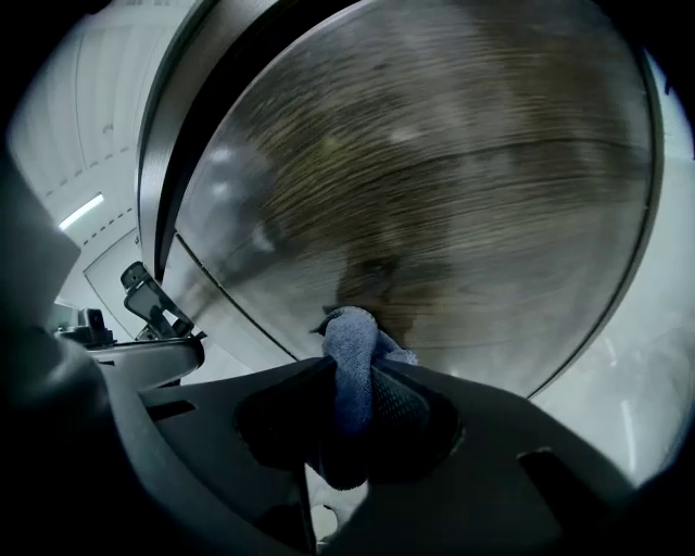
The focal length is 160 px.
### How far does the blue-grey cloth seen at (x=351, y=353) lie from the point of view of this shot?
~93mm

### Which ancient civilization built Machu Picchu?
The Inca

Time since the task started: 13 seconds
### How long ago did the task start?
The task started 13 seconds ago.

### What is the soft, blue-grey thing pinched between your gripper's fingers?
A cloth

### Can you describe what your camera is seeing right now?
My dark gripper is holding a bunched blue-grey cloth against a wood-grain surface, with a pale room and a bright strip light off to the left.

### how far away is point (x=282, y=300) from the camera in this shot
~135mm

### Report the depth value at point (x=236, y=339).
~283mm

